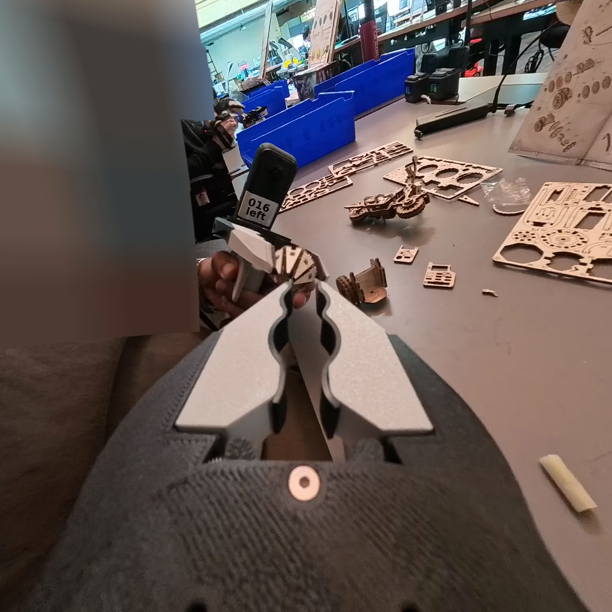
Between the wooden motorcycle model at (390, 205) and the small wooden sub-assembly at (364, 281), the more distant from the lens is the wooden motorcycle model.
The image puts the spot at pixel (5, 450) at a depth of 12.9 cm.
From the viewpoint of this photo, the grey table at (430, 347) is 22.6 cm away.
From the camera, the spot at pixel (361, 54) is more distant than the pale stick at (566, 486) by 293.6 cm.
